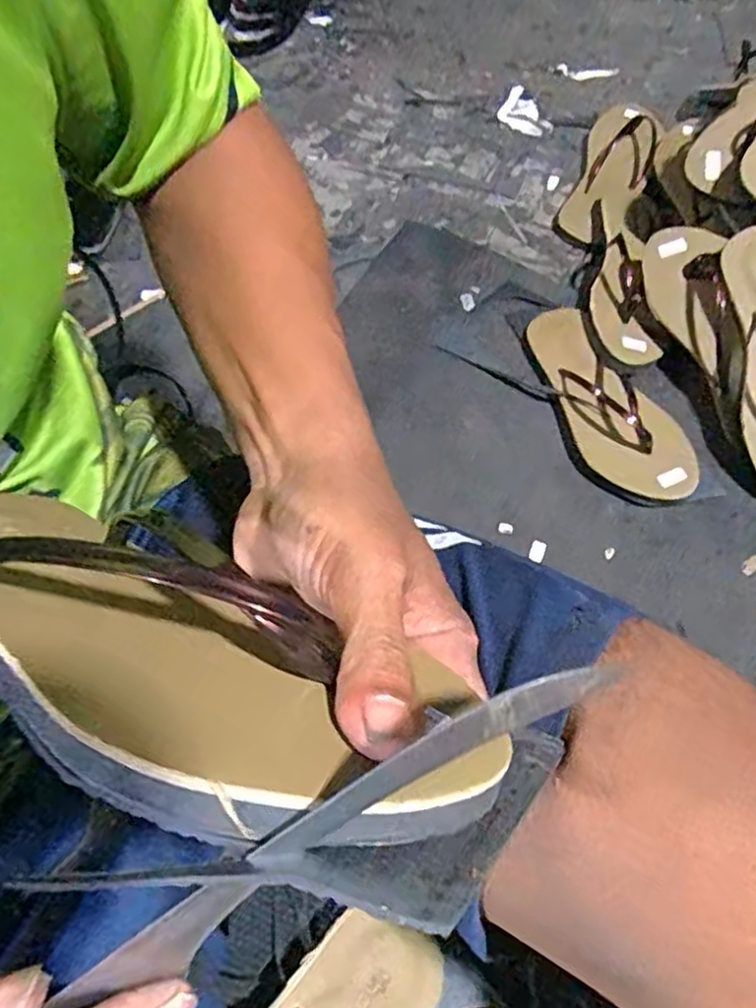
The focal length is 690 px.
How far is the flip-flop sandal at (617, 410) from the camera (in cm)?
63.3
